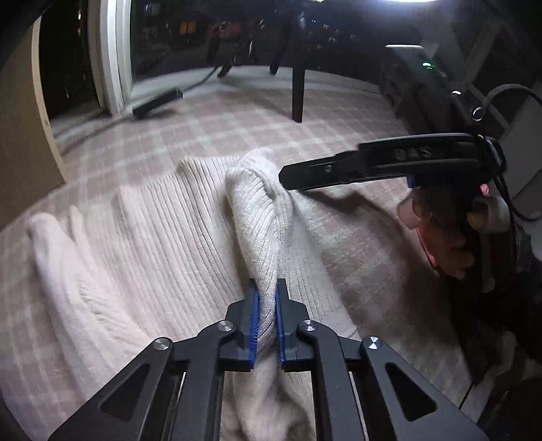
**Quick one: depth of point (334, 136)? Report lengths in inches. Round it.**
11

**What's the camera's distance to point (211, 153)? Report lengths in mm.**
201

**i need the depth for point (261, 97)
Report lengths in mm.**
283

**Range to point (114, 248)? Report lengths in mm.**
129

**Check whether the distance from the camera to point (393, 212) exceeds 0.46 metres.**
no

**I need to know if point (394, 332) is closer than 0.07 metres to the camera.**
no

